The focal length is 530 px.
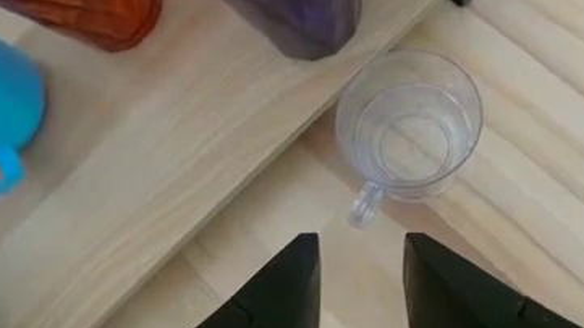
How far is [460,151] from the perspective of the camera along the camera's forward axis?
334 mm

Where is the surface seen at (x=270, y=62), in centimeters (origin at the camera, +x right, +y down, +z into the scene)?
(-1.3, -6.5, 33.5)

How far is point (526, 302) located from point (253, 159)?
26.2 centimetres

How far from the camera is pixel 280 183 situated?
0.361 meters

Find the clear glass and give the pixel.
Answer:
[410, 126]

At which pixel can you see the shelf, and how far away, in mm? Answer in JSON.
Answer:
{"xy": [156, 134], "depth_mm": 345}

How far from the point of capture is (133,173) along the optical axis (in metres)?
0.343

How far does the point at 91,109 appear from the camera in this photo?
0.361 m

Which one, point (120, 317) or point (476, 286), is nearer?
point (476, 286)

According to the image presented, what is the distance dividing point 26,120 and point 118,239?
0.102m

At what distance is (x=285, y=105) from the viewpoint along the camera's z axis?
1.077 ft

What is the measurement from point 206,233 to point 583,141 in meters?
0.255

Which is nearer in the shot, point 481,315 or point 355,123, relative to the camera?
point 481,315

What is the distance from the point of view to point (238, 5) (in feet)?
0.828

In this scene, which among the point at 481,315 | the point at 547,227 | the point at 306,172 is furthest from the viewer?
the point at 306,172

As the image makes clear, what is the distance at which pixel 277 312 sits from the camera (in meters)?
0.069

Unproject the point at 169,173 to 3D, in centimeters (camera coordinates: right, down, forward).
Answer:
(-7.8, 0.6, 33.7)

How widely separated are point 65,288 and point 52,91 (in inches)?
5.35

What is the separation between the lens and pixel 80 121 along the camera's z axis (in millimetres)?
361
